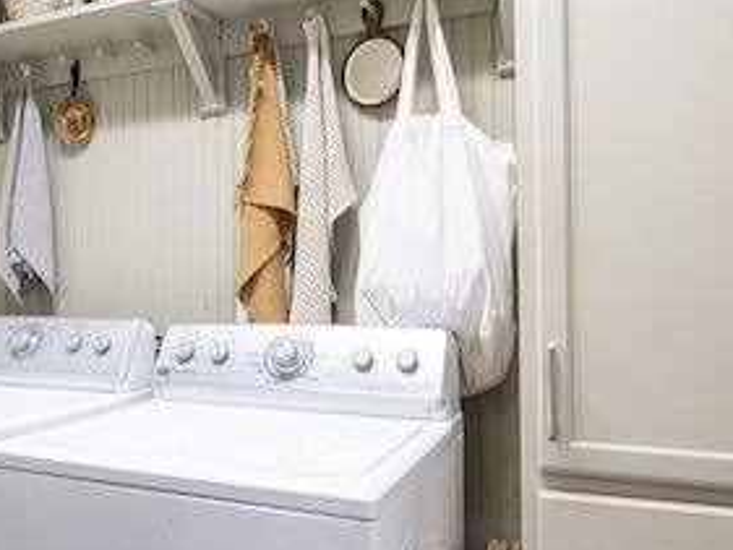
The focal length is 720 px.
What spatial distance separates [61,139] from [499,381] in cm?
151

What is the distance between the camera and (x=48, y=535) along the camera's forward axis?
109 cm

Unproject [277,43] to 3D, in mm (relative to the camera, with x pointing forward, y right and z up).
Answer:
(1985, -256, 641)

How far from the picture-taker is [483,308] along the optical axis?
62.5 inches

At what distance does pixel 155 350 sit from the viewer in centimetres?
185

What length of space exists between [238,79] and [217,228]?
1.40ft

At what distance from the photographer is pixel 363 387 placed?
153 centimetres

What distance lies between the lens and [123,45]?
2.11 meters

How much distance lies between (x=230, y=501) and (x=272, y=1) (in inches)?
54.3

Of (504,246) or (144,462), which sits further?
(504,246)

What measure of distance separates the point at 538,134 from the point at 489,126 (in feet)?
1.78

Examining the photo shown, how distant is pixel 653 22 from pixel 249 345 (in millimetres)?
1001

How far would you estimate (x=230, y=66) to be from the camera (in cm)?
203

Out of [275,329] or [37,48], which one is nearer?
[275,329]

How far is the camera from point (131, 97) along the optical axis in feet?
6.97

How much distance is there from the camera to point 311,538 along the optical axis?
3.20 feet

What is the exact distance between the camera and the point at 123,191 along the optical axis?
2.12m

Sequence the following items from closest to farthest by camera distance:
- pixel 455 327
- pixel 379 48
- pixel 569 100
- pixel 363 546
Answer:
1. pixel 363 546
2. pixel 569 100
3. pixel 455 327
4. pixel 379 48

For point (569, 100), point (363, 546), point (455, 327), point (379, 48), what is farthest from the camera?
point (379, 48)

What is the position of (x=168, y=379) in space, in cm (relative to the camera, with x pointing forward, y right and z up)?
(168, -48, -25)

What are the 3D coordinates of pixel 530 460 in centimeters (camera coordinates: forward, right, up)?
(132, 27, -32)

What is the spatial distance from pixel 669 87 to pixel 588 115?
119mm

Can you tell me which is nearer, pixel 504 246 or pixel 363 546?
pixel 363 546
